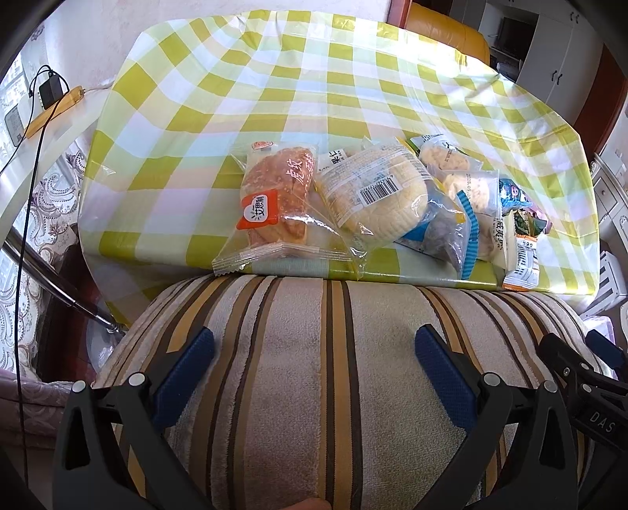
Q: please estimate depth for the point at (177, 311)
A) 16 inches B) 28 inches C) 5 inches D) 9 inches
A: C
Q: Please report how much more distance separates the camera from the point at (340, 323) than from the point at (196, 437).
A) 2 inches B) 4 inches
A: A
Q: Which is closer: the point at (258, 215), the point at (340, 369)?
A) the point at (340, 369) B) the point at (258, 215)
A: A
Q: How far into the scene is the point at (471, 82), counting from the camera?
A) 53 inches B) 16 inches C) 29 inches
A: B
